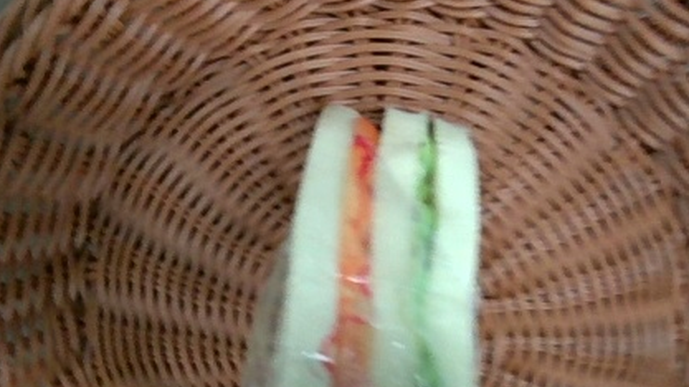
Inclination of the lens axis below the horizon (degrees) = 84
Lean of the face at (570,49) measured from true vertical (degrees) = 32
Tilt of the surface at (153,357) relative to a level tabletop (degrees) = 2
